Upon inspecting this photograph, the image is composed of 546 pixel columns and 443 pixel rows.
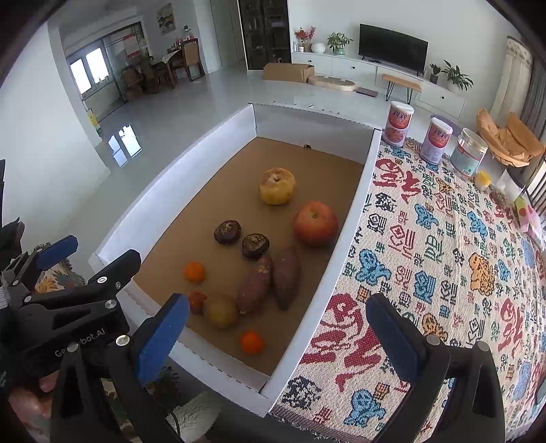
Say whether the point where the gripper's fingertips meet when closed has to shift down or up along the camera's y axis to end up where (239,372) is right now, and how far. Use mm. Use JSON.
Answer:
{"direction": "down", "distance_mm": 122}

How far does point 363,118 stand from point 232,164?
1708mm

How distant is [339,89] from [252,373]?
271.1 centimetres

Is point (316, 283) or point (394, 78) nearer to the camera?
point (316, 283)

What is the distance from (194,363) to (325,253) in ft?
0.77

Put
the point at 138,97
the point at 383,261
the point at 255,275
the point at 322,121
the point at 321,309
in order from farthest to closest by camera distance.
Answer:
the point at 138,97 > the point at 322,121 > the point at 383,261 > the point at 255,275 > the point at 321,309

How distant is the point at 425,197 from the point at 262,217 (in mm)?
353

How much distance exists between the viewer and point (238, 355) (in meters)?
0.24

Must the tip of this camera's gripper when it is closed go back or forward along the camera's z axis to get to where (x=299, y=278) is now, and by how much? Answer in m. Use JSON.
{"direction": "forward", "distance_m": 0.142}

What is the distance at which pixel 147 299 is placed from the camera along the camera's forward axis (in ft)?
0.91

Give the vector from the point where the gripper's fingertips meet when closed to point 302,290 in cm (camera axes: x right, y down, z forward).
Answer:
(3.6, 4.2, 15.5)

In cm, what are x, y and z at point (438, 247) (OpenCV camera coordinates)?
(30.0, 2.5, 30.3)

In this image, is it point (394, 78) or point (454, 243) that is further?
point (394, 78)

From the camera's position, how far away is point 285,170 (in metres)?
0.35

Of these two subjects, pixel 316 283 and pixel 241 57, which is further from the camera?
pixel 241 57

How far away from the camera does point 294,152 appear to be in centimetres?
45.6

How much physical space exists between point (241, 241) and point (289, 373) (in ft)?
0.74

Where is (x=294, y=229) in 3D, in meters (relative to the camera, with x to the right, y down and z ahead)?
(0.027, -0.007, 0.312)

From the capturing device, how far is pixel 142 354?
0.06m

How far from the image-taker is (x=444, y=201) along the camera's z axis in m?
0.36

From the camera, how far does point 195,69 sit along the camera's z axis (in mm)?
2973

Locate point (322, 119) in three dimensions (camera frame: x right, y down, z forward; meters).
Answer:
(0.098, -0.239, 0.386)

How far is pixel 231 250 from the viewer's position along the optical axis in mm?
328

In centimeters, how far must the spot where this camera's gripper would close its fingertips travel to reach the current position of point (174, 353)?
12.7

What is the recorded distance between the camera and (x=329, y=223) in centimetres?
28.7

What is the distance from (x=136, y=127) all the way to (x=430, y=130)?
3.04 meters

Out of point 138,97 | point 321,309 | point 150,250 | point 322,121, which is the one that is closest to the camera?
point 321,309
